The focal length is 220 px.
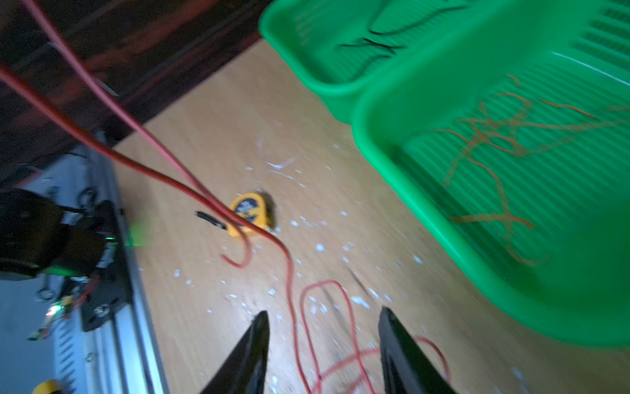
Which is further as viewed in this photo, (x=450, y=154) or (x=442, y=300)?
(x=450, y=154)

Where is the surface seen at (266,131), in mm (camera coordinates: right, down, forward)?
(-99, -106, 397)

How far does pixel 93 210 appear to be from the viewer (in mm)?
384

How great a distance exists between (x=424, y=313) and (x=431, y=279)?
0.113 ft

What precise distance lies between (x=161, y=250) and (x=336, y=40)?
47.7 cm

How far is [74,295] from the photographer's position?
1.048 ft

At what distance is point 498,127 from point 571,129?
7.5 cm

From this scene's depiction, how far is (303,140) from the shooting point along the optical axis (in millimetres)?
369

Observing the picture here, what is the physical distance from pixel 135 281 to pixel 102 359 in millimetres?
89

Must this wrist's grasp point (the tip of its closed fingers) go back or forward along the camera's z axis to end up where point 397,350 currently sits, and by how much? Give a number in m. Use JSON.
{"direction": "back", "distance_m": 0.018}

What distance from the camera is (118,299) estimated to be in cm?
30.9

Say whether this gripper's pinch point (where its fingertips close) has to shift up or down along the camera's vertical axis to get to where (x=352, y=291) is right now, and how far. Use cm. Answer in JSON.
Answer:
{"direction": "down", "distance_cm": 5.6}

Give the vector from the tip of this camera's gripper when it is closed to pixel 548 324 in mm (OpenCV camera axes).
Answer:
(140, 25, 41)

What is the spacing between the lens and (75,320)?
317mm

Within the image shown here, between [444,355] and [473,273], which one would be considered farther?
[444,355]

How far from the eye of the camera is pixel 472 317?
0.728 feet

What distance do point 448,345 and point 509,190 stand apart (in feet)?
0.579

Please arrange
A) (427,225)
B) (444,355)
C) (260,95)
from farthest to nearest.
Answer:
1. (260,95)
2. (444,355)
3. (427,225)

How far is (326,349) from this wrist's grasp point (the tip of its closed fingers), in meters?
0.181

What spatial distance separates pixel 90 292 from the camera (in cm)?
32.0

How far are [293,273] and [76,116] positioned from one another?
0.588 meters

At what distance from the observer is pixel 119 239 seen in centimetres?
36.2

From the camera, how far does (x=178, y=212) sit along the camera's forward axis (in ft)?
1.204

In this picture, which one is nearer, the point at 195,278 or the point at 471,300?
the point at 471,300

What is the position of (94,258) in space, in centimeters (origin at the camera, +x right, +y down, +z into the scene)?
(-33.7, 8.8, 32.6)

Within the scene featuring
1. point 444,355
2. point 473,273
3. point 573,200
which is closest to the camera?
point 473,273

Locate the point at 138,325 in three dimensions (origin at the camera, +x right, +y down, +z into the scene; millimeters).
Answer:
(-249, 167, 298)
